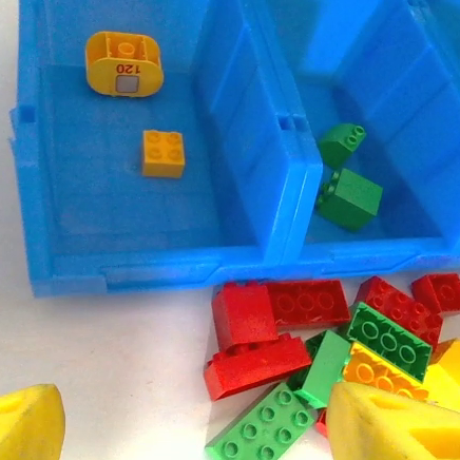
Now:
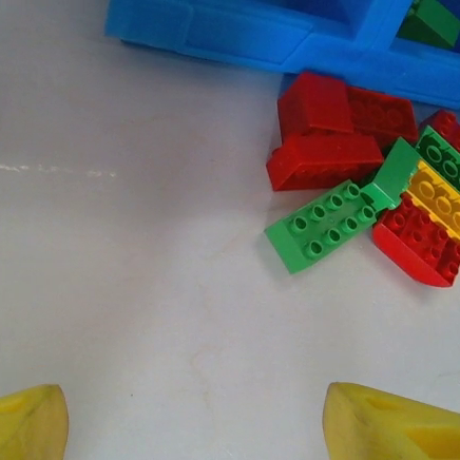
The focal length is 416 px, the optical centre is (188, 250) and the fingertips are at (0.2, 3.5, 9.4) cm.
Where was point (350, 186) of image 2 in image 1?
[283, 391]
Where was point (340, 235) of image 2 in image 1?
[275, 450]
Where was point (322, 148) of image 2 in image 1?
[248, 362]
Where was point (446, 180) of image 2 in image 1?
[384, 358]
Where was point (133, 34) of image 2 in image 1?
[58, 293]
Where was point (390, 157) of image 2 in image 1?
[319, 355]
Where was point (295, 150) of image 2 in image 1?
[224, 366]
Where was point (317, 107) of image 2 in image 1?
[240, 321]
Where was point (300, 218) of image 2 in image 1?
[231, 443]
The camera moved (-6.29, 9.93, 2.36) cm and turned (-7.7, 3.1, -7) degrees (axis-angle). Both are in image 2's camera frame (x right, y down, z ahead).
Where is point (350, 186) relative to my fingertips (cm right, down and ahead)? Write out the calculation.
Match in image 1: (283, 391)
Lens distortion: small
With the camera's turn undone = (283, 391) rotated by (7.7, -3.1, 7) degrees = (243, 339)
Shift in y = 339 - 186 = 153 px
Pixels from centre = 339 - 250 = 89 px
Depth = (focal length * move down - pixels from centre * move ahead) / shift = (416 * 9.93 - 89 * 2.36) / 153 = (4130.88 - 210.04) / 153 = 3920.84 / 153 = 25.6 cm
Right of the camera = (x - centre x) * depth / focal length = (350 - 188) * 25.6 / 416 = 10.0 cm
Down from the camera = (y - centre y) * depth / focal length = (186 - 250) * 25.6 / 416 = -3.9 cm
Offset = (right, down, depth) - fingertips = (10.0, -3.9, 25.6) - (0.2, 3.5, 9.4) = (9.8, -7.4, 16.2) cm
Is that point where the fingertips would close? no
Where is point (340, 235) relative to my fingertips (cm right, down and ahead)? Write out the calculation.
Match in image 1: (275, 450)
Lens distortion: small
With the camera's turn undone = (275, 450) rotated by (7.7, -3.1, 7) degrees = (228, 391)
Shift in y = 391 - 235 = 156 px
Pixels from centre = 391 - 250 = 141 px
Depth = (focal length * move down - pixels from centre * move ahead) / shift = (416 * 9.93 - 141 * 2.36) / 156 = (4130.88 - 332.76) / 156 = 3798.12 / 156 = 24.3 cm
Right of the camera = (x - centre x) * depth / focal length = (340 - 188) * 24.3 / 416 = 8.9 cm
Down from the camera = (y - centre y) * depth / focal length = (235 - 250) * 24.3 / 416 = -0.9 cm
Offset = (right, down, depth) - fingertips = (8.9, -0.9, 24.3) - (0.2, 3.5, 9.4) = (8.7, -4.4, 14.9) cm
Is that point where the fingertips would close? no
